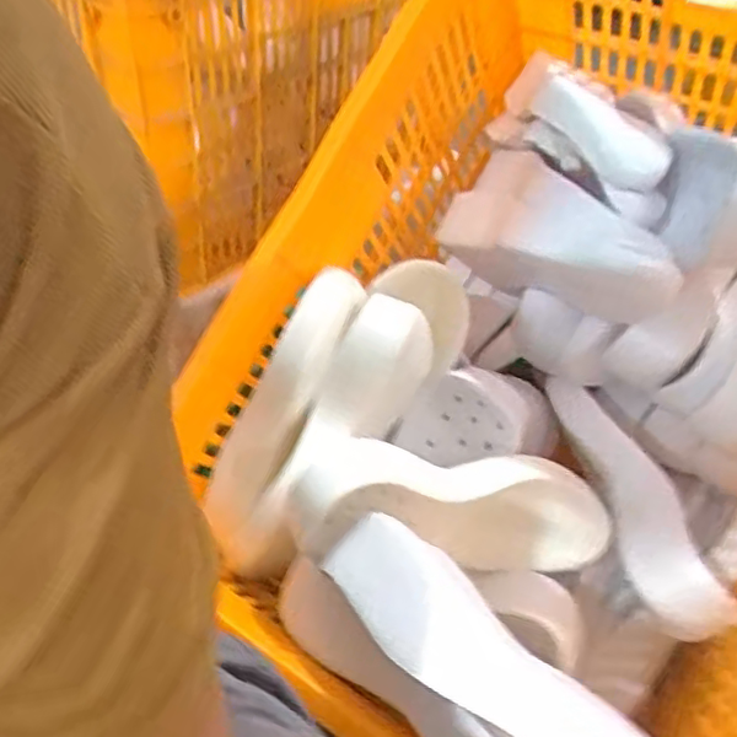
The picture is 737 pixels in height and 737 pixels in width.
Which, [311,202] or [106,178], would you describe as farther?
[311,202]

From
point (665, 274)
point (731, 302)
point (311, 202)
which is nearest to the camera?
point (665, 274)

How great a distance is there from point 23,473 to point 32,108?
0.095m

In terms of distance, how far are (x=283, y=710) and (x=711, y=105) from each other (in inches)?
29.31

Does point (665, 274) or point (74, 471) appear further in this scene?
point (665, 274)

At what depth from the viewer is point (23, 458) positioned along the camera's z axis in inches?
7.57

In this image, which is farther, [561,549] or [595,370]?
[595,370]

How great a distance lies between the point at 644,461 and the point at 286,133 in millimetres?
608

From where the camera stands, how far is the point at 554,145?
0.622m

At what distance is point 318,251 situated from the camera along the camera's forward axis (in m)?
0.909

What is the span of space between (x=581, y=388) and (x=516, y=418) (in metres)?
0.128

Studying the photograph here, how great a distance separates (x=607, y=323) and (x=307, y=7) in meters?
0.505

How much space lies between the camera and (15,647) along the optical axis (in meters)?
0.210

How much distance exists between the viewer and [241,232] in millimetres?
949

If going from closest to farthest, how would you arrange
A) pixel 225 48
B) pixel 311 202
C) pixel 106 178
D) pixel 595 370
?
pixel 106 178 < pixel 595 370 < pixel 225 48 < pixel 311 202

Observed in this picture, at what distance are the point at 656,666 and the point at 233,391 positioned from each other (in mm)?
482

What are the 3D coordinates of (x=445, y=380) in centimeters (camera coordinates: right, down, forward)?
(7.1, 1.1, 65.7)

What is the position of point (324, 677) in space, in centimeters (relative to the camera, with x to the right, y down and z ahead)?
(-3.0, 21.6, 49.9)

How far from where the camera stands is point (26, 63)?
165 millimetres

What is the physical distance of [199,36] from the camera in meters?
0.749

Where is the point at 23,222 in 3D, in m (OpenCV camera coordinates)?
(-0.080, -0.034, 0.166)

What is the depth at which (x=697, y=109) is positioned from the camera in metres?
0.809

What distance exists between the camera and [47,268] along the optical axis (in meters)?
0.173
